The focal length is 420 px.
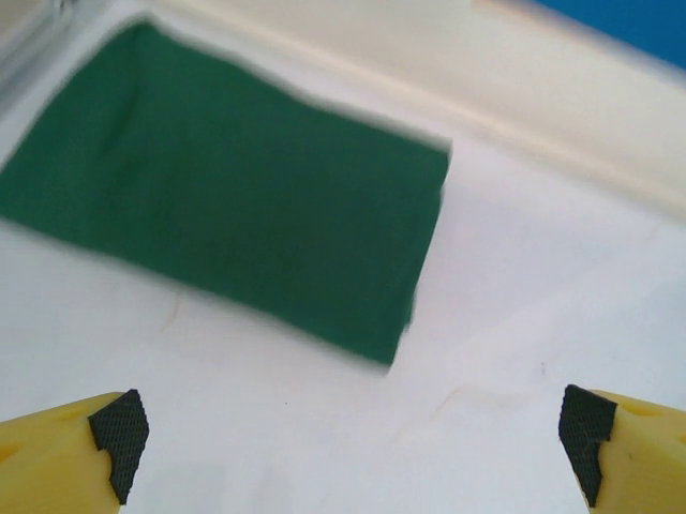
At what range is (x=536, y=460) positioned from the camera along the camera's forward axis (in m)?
0.32

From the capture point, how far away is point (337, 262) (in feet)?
1.12

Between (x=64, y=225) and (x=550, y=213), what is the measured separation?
45.7 centimetres

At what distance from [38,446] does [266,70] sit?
0.44 meters

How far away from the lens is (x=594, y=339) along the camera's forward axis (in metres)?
0.40

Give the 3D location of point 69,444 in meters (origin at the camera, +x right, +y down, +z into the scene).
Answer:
(-0.047, 0.032, 0.071)

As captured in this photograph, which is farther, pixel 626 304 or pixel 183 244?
pixel 626 304

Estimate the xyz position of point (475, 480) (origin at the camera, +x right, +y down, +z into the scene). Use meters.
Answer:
(0.096, 0.163, 0.304)

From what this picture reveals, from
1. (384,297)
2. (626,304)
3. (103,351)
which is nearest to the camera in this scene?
(103,351)

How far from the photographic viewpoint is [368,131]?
1.347 ft

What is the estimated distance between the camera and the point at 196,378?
28.3 cm

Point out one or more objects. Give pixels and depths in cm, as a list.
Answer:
- green t-shirt (237,220): 33.3 cm

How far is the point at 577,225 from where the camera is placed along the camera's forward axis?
46.6 cm

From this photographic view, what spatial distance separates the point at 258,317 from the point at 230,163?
0.14 metres

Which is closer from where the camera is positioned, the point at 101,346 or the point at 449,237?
the point at 101,346

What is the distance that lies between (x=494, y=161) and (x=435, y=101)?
97 mm

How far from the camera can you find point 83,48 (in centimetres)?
38.7

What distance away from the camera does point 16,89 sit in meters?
0.35
